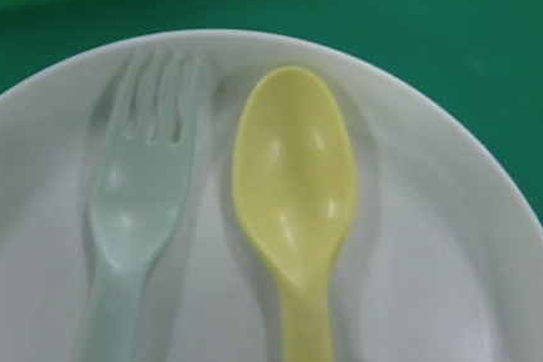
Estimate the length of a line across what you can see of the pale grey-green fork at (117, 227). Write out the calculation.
Physical size ≈ 2.2 cm
Edge pixels: (87, 220), (168, 241)
Apparent size = √((168 - 87)² + (241 - 220)²) = 84 px
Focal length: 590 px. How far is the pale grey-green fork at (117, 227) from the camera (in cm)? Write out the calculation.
Depth = focal length × physical size / apparent size = 590 × 2.2 / 84 = 15.5 cm
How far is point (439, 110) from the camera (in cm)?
15.0
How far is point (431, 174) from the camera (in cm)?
16.3
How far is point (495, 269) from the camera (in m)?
0.161
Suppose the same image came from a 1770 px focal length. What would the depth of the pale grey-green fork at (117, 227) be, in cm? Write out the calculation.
Depth = focal length × physical size / apparent size = 1770 × 2.2 / 84 = 46.4 cm
